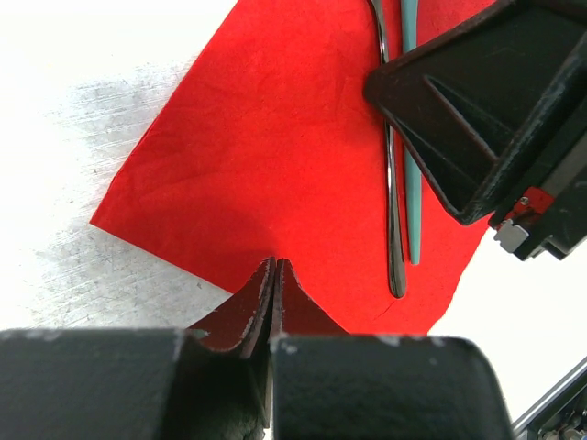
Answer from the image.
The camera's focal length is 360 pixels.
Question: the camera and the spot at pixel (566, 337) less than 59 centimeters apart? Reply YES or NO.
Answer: YES

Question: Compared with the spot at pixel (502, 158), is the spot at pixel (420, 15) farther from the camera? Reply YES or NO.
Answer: YES

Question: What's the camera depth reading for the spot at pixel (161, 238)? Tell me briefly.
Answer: Its depth is about 13.6 centimeters.

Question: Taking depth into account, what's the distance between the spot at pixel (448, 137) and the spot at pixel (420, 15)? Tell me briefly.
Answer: I get 8.1 centimeters.

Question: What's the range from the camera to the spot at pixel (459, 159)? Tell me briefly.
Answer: The camera is 12.2 centimeters from the spot at pixel (459, 159).

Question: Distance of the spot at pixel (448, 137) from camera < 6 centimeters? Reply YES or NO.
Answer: NO

